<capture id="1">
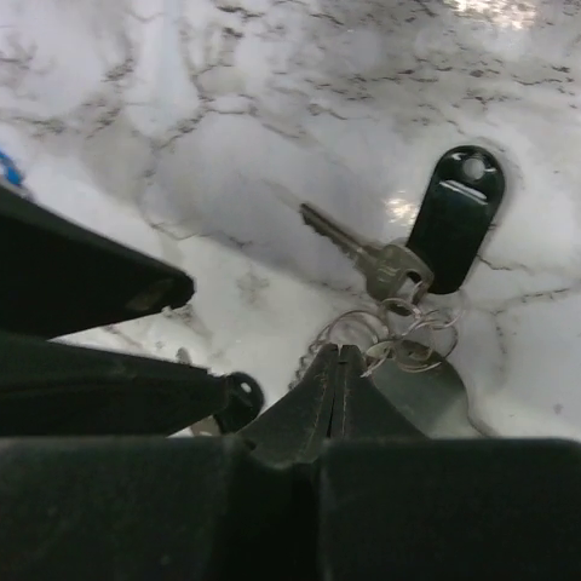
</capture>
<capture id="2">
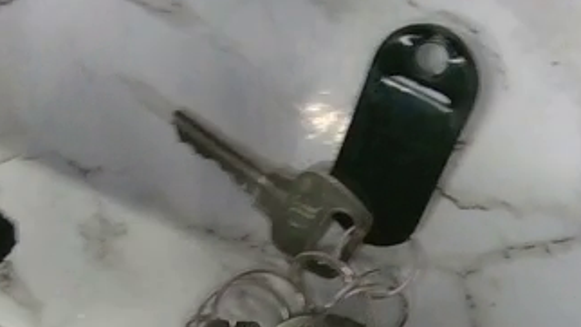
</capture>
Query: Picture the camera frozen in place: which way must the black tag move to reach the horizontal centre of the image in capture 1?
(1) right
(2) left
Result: 2
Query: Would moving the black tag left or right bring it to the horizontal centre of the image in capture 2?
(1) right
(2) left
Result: 2
